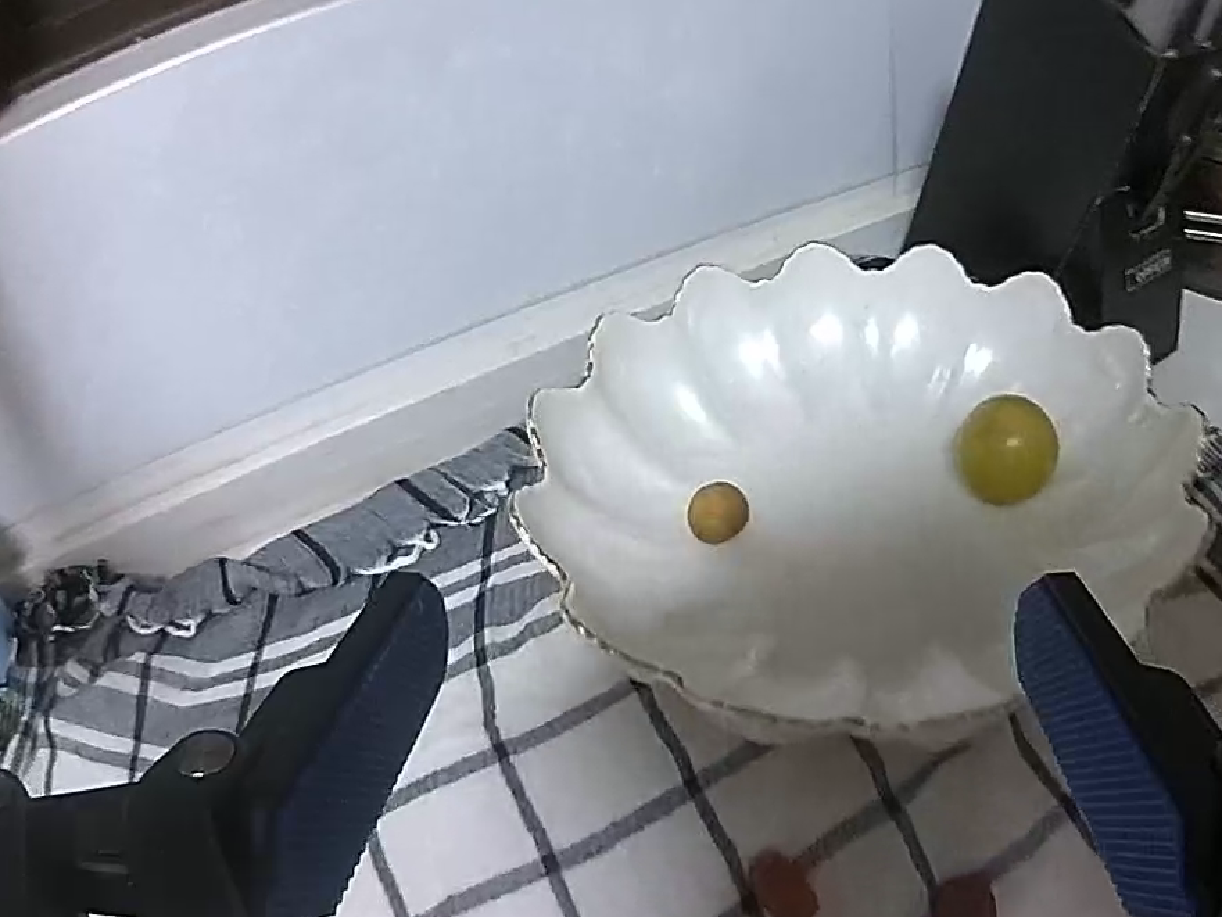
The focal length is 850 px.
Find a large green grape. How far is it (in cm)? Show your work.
Pixel: (1006, 448)
Opposite edges: (955, 466), (1057, 433)
Apparent size = √((1057 − 955)² + (466 − 433)²) = 107 px
Physical size ≈ 4.7 cm
Depth = focal length × physical size ÷ apparent size = 850 × 4.7 ÷ 107 = 37.3 cm
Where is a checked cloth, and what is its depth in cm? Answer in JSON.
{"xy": [520, 856], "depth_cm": 25.9}
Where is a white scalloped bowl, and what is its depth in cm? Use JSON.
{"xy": [823, 661], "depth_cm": 31.3}
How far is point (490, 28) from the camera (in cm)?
36.2
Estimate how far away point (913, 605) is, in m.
0.331
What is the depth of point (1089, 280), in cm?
39.6
